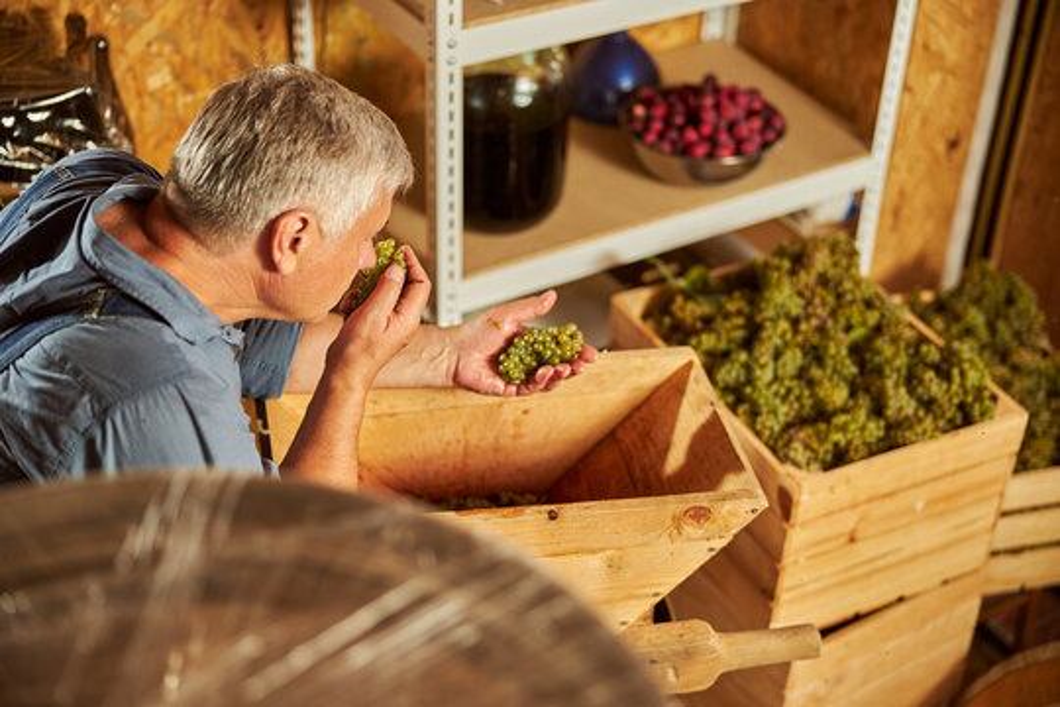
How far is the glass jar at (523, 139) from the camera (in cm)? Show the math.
Edges: (517, 54), (516, 231)
Real span ≈ 33.5 cm
Apparent span = √((517 − 516)² + (231 − 54)²) = 177 px
Focal length ≈ 1110 px
Depth = focal length × real span / apparent span = 1110 × 33.5 / 177 = 210.1 cm
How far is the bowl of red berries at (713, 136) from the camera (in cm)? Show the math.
Edges: (621, 123), (785, 123)
Real span ≈ 34.7 cm
Apparent span = 785 − 621 = 164 px
Depth = focal length × real span / apparent span = 1110 × 34.7 / 164 = 234.9 cm
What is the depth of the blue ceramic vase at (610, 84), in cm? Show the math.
Edges: (616, 32), (616, 124)
Real span ≈ 20.9 cm
Apparent span = 124 − 32 = 92 px
Depth = focal length × real span / apparent span = 1110 × 20.9 / 92 = 252.2 cm
